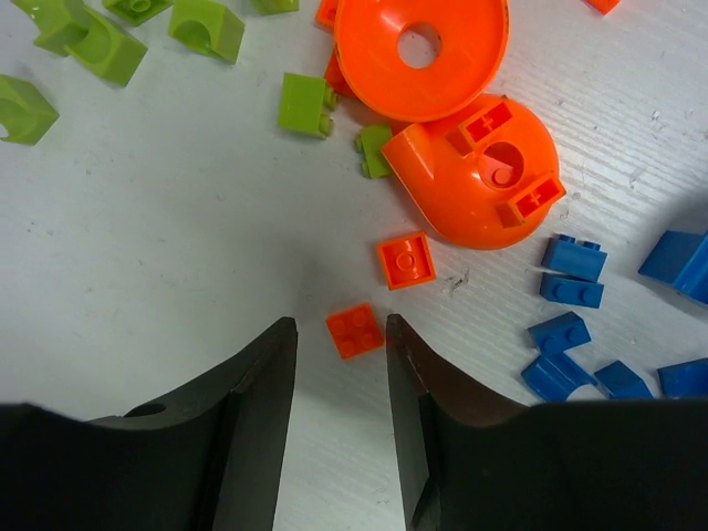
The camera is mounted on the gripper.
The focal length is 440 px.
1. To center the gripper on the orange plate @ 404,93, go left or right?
Right.
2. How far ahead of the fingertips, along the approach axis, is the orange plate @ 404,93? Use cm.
Approx. 4.0 cm.
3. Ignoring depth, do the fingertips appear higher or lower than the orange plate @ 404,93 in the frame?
Lower.
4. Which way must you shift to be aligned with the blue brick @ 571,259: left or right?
Right.
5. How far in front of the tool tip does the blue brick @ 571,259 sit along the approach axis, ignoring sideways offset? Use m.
Approx. 0.007 m.
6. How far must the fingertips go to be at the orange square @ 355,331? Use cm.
Approx. 0.7 cm.
